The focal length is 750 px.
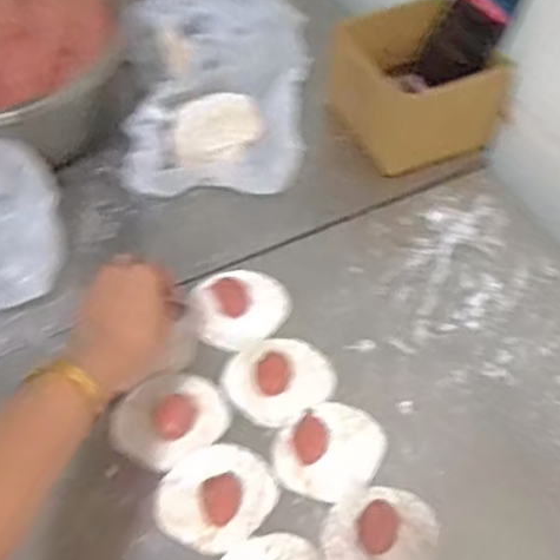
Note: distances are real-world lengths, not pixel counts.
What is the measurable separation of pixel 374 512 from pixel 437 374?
5.67 inches

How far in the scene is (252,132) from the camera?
2.462ft

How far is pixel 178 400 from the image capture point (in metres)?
0.616

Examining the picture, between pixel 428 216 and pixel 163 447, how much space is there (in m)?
0.349

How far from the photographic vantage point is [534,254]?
0.729 metres

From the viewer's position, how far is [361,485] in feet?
1.922

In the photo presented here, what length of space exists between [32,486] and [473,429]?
368mm

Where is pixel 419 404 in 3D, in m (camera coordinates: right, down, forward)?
(0.119, 0.107, 0.630)

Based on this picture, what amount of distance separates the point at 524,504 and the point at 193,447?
0.876 ft

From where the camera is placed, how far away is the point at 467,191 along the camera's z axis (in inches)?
30.36

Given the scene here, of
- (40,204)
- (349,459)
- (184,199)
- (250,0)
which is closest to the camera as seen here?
(349,459)

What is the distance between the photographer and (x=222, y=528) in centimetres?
56.2

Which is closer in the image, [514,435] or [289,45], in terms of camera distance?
[514,435]

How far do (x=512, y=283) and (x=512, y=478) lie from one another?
0.197 metres

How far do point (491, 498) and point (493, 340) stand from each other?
149 millimetres

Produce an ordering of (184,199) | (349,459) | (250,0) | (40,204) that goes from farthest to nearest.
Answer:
(250,0) → (184,199) → (40,204) → (349,459)

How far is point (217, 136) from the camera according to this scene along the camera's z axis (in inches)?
29.52

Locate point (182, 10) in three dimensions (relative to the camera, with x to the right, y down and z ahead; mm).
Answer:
(-108, -298, 857)

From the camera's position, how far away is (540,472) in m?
0.597

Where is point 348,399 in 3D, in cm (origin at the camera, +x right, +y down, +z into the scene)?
(5.8, 10.2, 62.9)

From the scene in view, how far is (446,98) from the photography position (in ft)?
2.461

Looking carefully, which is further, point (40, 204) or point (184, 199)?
point (184, 199)
